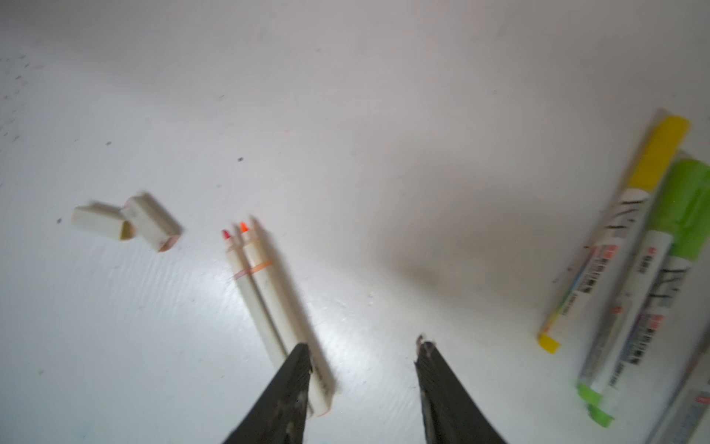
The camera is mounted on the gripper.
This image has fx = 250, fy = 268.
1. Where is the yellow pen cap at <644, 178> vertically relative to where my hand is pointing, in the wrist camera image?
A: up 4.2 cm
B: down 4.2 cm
A: up 4.2 cm
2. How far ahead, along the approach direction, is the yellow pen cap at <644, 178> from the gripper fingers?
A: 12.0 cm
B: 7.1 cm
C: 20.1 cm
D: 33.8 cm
B: 7.1 cm
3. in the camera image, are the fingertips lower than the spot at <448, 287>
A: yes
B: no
A: yes
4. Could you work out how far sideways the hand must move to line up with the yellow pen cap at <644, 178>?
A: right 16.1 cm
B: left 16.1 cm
A: right 16.1 cm
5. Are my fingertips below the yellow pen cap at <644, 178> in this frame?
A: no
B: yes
B: yes
